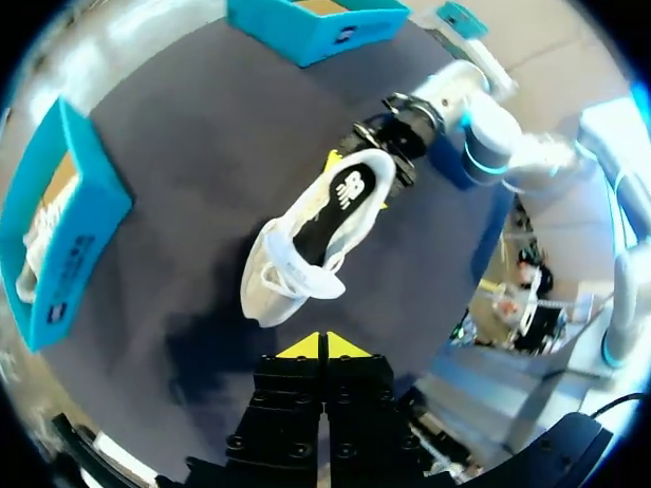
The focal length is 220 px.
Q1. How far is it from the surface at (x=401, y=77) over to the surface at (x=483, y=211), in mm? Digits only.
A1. 407

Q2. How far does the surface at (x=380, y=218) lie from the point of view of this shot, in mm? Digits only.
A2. 386

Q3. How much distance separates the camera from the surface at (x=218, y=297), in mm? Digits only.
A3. 306

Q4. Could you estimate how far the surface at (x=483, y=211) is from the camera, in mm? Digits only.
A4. 476

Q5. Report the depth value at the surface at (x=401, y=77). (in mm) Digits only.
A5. 430

